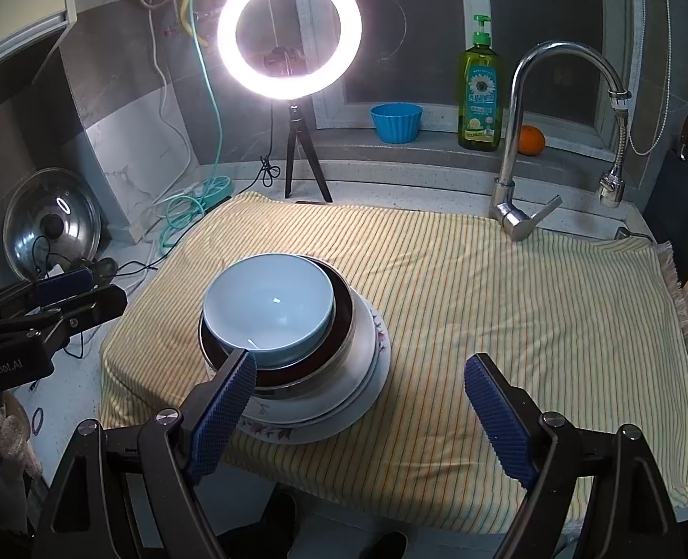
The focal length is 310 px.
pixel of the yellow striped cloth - column 506, row 306
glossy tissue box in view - no
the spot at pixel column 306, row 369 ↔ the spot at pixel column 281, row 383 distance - 0.9 inches
